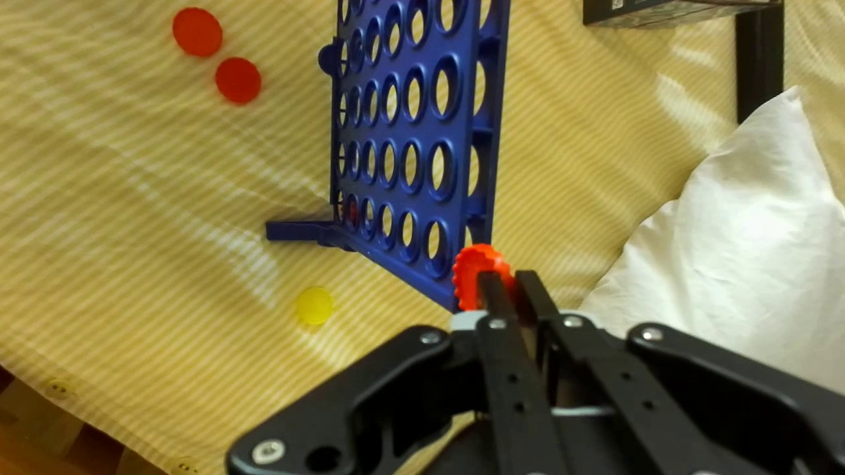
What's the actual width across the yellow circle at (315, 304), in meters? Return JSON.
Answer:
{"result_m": 0.030}
